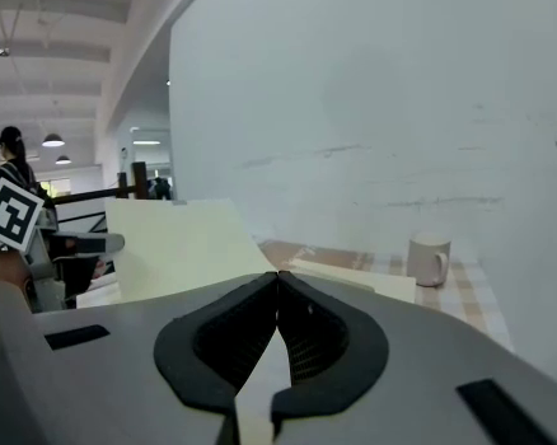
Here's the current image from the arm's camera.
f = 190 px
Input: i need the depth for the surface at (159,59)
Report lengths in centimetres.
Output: 114.3 centimetres
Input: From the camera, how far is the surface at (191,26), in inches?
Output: 26.1 inches
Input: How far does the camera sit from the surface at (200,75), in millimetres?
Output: 714 millimetres
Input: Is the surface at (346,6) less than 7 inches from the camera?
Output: No
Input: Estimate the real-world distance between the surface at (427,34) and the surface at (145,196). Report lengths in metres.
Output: 2.463 metres
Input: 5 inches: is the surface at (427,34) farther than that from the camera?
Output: Yes
